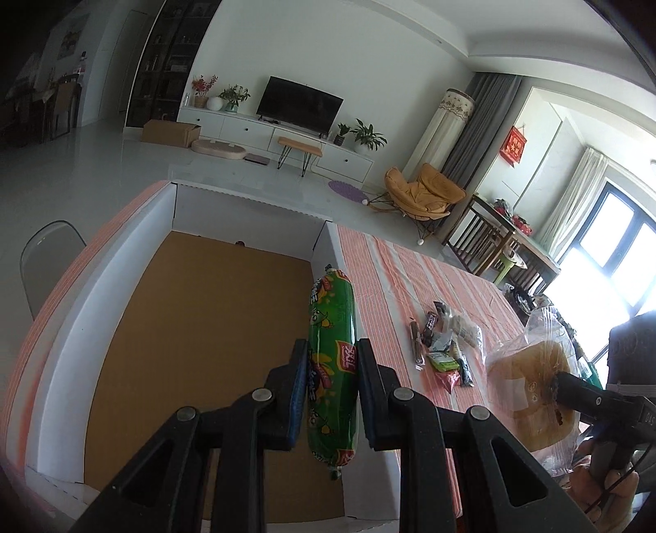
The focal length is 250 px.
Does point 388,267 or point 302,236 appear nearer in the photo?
point 302,236

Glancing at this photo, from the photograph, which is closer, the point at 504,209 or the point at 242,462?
the point at 242,462

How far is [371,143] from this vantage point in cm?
258.7

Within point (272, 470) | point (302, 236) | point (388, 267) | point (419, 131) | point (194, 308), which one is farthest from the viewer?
point (419, 131)

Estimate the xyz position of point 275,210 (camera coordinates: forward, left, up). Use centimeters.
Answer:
(43.2, 9.9, 12.8)

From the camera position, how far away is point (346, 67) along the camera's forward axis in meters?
2.04

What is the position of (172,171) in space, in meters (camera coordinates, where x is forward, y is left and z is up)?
(1.647, 1.313, 0.917)

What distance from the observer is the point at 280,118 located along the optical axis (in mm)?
2350

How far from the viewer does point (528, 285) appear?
2.60 m

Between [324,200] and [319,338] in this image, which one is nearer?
[319,338]

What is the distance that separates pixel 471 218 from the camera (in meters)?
2.35

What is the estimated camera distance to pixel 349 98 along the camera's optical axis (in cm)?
228.9

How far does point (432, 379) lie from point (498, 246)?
2073 mm

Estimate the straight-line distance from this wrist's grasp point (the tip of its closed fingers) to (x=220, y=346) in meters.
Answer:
0.24

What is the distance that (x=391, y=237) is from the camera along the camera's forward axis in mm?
2175

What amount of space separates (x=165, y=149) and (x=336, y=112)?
1891mm

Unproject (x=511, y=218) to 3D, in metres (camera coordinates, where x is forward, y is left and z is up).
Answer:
(2.174, -1.959, 0.690)

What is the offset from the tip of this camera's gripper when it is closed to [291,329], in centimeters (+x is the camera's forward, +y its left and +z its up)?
(25.4, 6.2, -4.0)

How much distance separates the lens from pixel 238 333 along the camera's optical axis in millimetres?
337

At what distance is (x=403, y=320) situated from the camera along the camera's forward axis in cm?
50.3

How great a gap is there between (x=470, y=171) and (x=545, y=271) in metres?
1.66

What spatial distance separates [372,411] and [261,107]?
3016mm

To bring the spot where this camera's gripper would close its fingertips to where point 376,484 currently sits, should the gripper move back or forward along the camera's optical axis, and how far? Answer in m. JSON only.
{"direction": "forward", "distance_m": 0.042}

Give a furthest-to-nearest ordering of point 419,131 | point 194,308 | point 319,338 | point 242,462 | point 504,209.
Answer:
point 419,131, point 504,209, point 194,308, point 319,338, point 242,462

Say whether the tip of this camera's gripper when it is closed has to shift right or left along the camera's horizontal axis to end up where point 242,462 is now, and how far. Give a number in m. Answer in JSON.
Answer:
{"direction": "left", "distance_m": 0.022}

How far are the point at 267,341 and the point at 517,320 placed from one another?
950mm

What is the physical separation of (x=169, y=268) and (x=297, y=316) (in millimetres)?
233
